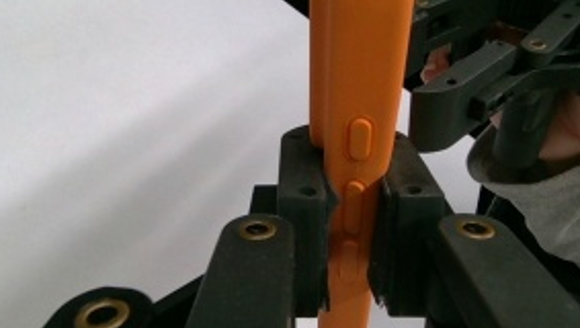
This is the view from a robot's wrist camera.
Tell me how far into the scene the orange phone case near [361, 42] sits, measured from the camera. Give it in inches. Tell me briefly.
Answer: Its depth is about 2.4in.
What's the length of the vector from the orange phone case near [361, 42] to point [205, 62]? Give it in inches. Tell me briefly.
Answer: Estimated: 13.5in.
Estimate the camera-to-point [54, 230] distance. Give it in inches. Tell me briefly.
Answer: About 9.1in from the camera.
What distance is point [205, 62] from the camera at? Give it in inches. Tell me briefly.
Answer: Its depth is about 15.2in.
